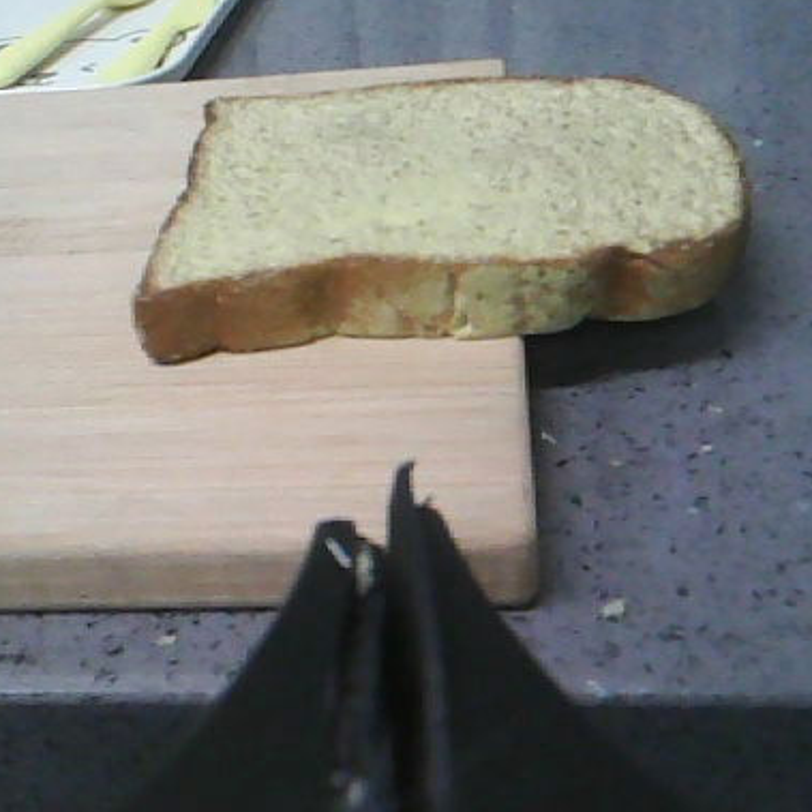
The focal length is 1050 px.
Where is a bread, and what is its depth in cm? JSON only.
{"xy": [470, 208], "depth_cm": 25.0}
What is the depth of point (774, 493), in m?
0.206
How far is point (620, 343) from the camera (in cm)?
25.5
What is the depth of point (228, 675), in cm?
18.0
